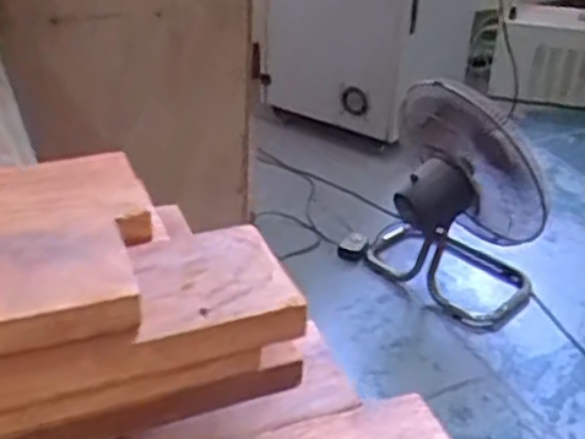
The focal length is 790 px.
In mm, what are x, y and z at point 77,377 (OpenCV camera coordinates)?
(-66, 49, 243)

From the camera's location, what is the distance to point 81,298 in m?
0.241

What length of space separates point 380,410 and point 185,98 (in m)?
0.853

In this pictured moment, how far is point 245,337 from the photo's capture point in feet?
0.852

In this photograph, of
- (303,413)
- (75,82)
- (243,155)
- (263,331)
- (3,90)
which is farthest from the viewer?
(243,155)

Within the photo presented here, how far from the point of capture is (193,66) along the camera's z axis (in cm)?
107.2

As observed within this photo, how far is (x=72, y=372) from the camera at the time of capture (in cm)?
24.2

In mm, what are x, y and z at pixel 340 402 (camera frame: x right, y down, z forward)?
(18, 71, 306)

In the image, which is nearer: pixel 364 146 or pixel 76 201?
pixel 76 201

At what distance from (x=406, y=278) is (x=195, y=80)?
1.143 metres

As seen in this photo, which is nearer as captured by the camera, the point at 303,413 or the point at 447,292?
the point at 303,413

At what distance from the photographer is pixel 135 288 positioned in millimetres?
249

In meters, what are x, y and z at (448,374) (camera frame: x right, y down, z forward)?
(0.365, 0.363, 1.854)

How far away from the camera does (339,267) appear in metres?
2.108

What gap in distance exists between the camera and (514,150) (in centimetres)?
176.5

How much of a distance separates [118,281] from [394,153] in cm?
226.3

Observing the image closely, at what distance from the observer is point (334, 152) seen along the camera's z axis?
2.652 metres

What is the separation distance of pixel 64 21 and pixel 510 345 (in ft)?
4.348

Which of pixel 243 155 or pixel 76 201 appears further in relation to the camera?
pixel 243 155

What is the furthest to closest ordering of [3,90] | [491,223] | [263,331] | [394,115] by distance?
[394,115] > [491,223] > [3,90] > [263,331]

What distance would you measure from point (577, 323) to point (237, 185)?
1135 millimetres

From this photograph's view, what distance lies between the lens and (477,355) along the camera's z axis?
188.5 cm

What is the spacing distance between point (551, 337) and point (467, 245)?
1.107ft
